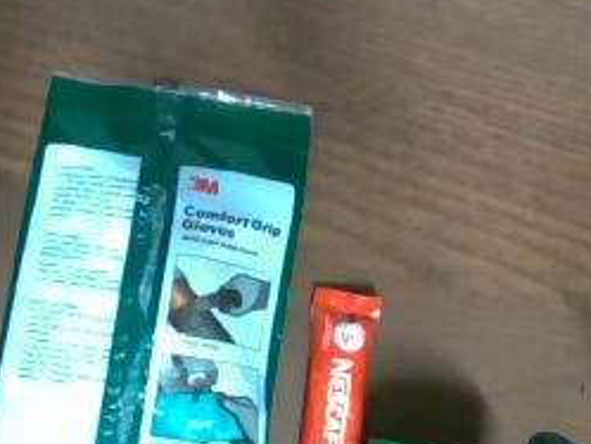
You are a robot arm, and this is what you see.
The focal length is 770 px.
What is the distance between the camera and the spot at pixel [188, 276]? In inches, please. No need to be exact. -> 15 inches
Distance of the spot at pixel [169, 411] from the lens? In inches, please. No need to be exact. -> 14 inches
Camera-to-spot at pixel [245, 250] range? In inches, please. No need to be exact. -> 15 inches
